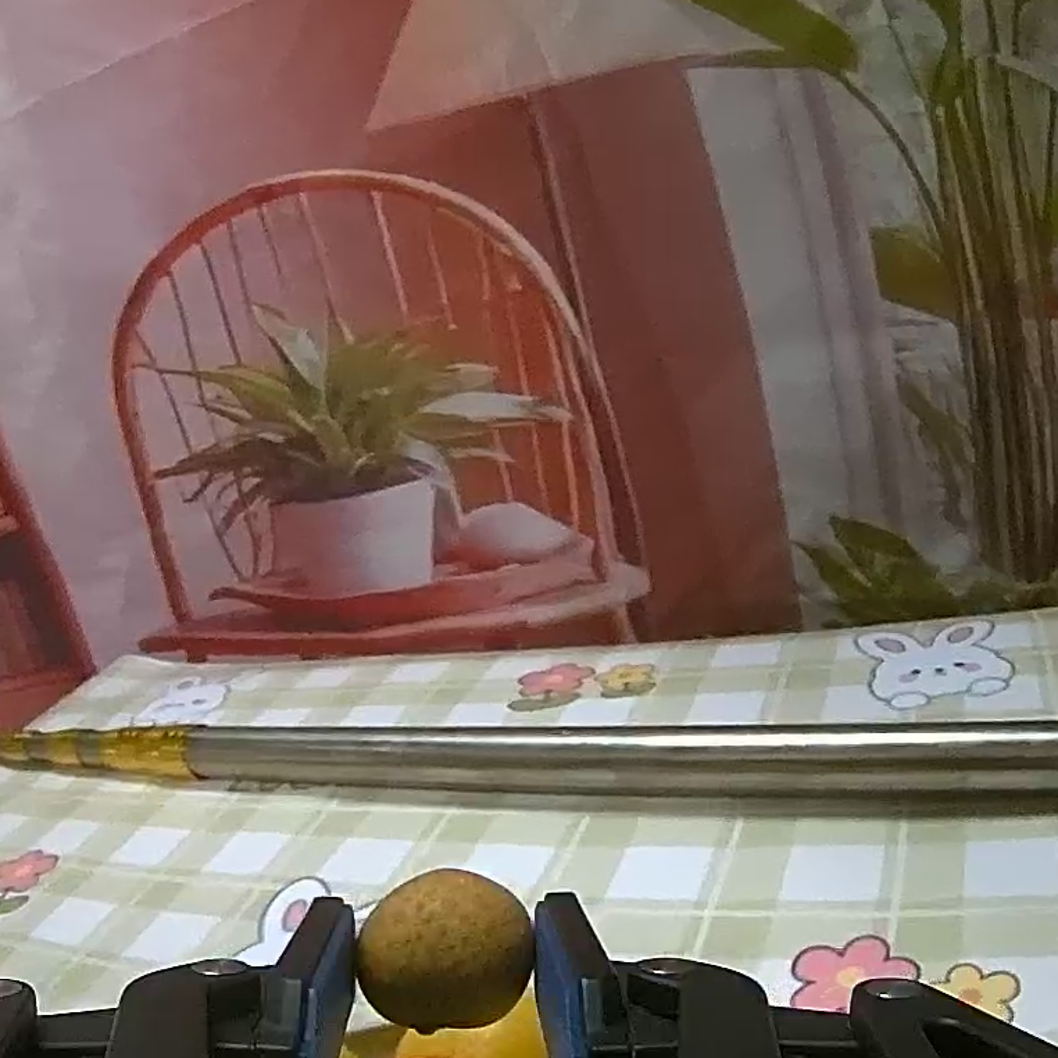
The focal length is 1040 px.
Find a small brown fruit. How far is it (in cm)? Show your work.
Position in the image: (442, 964)
Edge pixels: (444, 869), (444, 1029)
Size in the image = 1029 - 869 = 160 px
Physical size ~ 2.3 cm
Depth = focal length * physical size / size in the image = 1040 * 2.3 / 160 = 14.9 cm
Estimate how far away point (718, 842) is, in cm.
40.3
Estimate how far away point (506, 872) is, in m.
0.425
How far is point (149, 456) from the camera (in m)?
0.899
